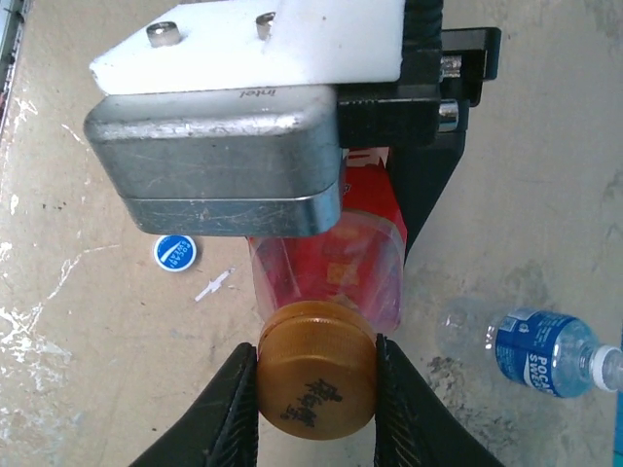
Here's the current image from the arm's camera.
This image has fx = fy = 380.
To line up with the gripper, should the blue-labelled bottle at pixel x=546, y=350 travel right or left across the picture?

left

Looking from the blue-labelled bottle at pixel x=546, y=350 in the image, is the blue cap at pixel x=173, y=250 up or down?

up

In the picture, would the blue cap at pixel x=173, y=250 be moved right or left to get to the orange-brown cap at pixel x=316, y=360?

right

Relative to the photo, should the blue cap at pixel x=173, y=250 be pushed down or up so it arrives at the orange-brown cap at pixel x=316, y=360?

down

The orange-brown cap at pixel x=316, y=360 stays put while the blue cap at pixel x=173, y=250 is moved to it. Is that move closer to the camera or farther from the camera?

closer

